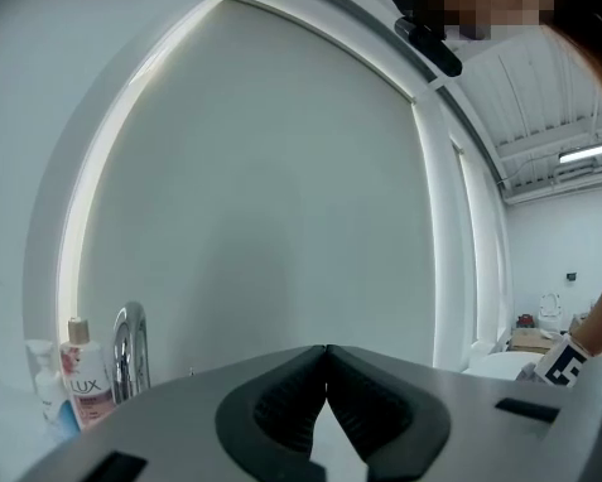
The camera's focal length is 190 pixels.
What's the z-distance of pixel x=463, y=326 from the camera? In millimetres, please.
848 millimetres.
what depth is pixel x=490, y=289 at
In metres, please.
1.434 metres.
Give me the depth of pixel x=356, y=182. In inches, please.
32.9 inches.
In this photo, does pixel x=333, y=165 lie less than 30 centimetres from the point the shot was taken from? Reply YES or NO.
NO.
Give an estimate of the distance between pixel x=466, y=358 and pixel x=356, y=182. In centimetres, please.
133.6 centimetres.
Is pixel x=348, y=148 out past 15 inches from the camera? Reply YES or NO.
YES.
